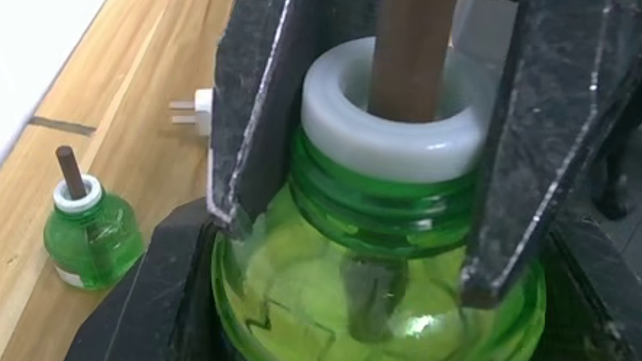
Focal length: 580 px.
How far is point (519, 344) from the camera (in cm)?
6.6
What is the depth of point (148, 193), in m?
0.332
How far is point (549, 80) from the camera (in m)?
0.061
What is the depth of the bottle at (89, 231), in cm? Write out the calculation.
Real span ≈ 4.3 cm
Endpoints: (48, 252), (132, 210)
Span in pixels = √((132 − 48)² + (252 − 210)²) = 94 px
Distance from the camera = focal length × real span / span in pixels = 580 × 4.3 / 94 = 26.5 cm
